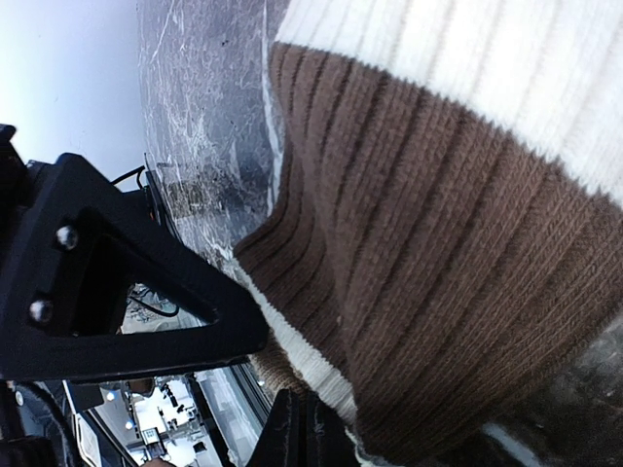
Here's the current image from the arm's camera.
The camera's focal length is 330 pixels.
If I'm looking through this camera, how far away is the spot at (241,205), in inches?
Approximately 5.0 inches
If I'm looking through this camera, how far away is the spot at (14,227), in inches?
Approximately 2.7 inches
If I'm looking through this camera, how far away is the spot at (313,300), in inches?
Approximately 3.1 inches
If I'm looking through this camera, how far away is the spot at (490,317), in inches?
Approximately 1.5 inches
